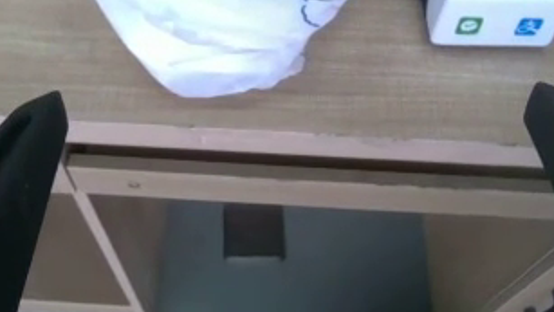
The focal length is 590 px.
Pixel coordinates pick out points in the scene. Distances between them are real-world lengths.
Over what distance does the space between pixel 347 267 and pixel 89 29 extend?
779 mm

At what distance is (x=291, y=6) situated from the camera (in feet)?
1.23

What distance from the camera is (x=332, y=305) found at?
1.07 m

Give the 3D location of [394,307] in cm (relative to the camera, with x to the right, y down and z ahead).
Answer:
(20.6, 26.9, 107.9)

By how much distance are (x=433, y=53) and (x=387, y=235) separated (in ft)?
2.39

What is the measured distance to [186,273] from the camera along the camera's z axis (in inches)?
42.46

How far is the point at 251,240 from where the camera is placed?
1.10m

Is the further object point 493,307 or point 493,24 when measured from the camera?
point 493,307

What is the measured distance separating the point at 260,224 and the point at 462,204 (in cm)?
62.7

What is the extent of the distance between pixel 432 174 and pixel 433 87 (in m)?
0.08

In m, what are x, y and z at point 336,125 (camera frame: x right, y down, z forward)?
(0.041, -0.021, 0.417)

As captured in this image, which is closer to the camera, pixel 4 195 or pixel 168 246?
pixel 4 195

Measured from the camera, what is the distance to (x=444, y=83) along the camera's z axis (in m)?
0.44

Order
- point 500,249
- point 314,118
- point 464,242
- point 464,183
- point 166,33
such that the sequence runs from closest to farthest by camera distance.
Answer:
point 166,33 < point 314,118 < point 464,183 < point 500,249 < point 464,242

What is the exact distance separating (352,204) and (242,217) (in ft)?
2.01

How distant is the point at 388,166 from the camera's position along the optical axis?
1.582ft

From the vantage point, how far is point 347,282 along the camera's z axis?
3.591 ft

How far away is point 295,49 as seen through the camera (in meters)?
0.41

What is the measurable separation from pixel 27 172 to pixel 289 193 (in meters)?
0.42

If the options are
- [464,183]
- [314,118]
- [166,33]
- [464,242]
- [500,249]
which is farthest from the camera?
[464,242]

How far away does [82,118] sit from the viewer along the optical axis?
40.1cm

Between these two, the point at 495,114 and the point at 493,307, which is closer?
the point at 495,114

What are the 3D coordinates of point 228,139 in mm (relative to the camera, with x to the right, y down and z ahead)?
(-34, -11, 413)
